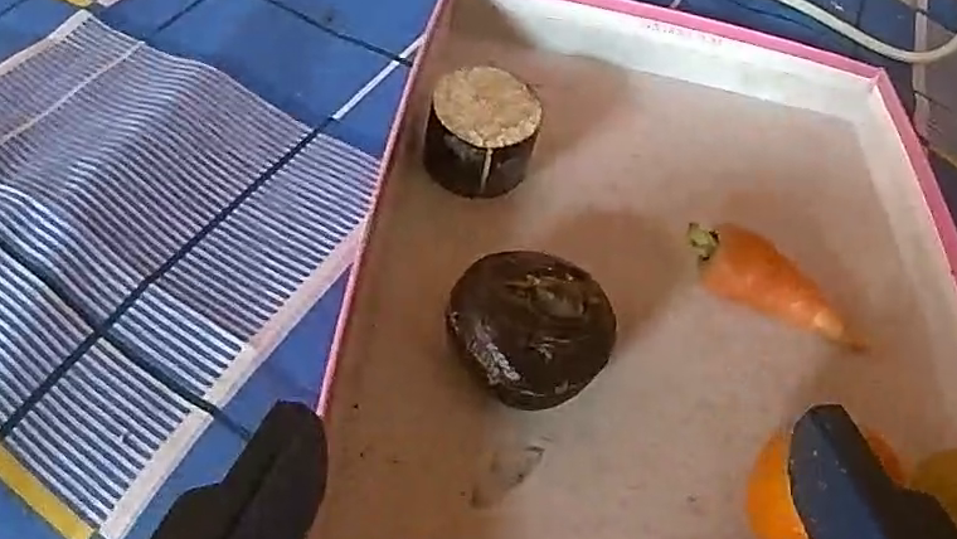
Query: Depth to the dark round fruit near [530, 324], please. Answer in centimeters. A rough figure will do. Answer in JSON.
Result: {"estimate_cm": 19}
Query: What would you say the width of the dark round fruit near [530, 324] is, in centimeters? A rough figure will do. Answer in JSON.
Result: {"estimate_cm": 4}
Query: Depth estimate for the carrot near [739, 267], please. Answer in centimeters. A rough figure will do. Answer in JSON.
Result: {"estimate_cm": 23}
